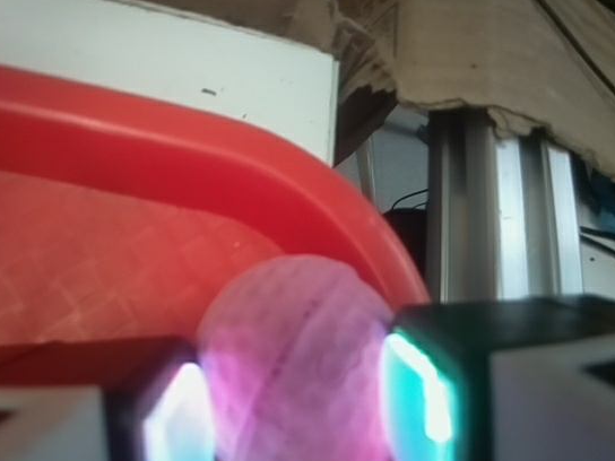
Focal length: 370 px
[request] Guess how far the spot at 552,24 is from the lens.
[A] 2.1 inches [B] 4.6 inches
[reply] [B] 4.6 inches
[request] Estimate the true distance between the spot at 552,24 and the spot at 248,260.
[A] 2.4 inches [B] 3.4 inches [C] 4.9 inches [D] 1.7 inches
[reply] [C] 4.9 inches
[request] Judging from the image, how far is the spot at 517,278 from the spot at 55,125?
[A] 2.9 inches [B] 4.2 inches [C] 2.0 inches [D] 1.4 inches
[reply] [B] 4.2 inches
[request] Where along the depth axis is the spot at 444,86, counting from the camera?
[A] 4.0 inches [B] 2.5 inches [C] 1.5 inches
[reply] [A] 4.0 inches
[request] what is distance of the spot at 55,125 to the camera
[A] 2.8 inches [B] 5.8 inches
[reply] [A] 2.8 inches
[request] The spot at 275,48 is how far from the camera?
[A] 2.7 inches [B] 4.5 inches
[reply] [B] 4.5 inches
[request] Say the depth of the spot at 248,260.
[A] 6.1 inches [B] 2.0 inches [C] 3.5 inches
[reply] [C] 3.5 inches
